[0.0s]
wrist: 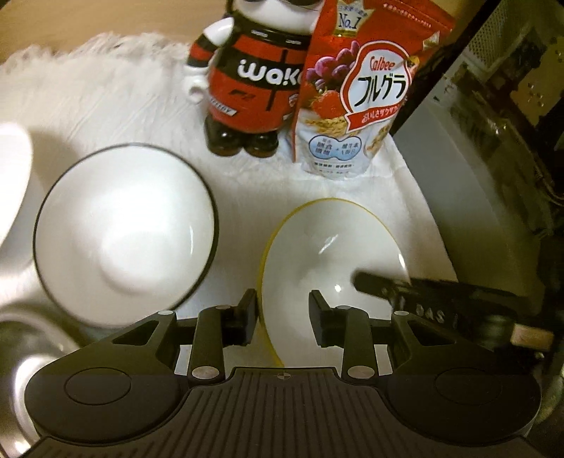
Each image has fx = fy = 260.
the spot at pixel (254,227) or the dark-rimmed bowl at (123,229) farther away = spot at pixel (254,227)
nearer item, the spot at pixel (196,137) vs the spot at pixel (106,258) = spot at pixel (106,258)
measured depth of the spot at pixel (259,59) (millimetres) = 184
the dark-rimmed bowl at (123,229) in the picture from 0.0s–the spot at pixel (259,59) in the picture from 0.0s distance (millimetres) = 192
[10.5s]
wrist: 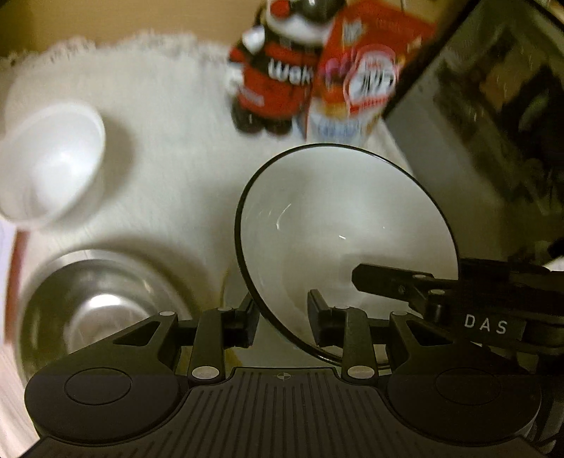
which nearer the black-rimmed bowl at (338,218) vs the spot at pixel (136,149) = black-rimmed bowl at (338,218)
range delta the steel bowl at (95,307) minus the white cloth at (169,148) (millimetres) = -104
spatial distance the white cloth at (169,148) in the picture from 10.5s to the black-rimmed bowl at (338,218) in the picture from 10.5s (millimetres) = 240
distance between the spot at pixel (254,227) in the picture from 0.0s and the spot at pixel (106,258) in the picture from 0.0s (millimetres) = 147
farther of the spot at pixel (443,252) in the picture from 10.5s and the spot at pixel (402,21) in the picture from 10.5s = spot at pixel (402,21) in the picture from 10.5s
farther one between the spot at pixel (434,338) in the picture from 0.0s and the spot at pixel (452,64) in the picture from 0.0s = spot at pixel (452,64) in the picture from 0.0s
